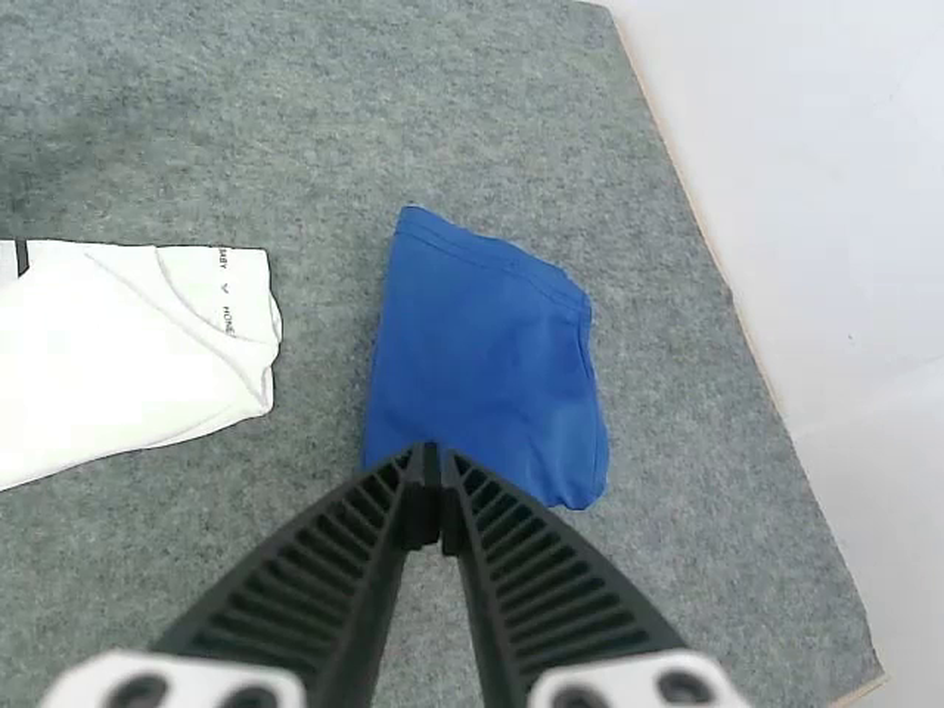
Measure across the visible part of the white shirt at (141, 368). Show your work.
True span ≈ 10.7 cm
Edge pixels: (141, 247), (141, 449)
Span in the image = 449 − 247 = 202 px
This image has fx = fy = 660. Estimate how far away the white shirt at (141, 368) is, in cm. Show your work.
Depth = focal length × true span / span in the image = 660 × 10.7 / 202 = 35.0 cm
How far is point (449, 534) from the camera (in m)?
0.124
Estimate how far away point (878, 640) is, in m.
0.467
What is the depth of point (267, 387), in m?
0.353
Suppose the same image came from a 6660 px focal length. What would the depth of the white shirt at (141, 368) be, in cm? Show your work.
Depth = focal length × true span / span in the image = 6660 × 10.7 / 202 = 352.8 cm
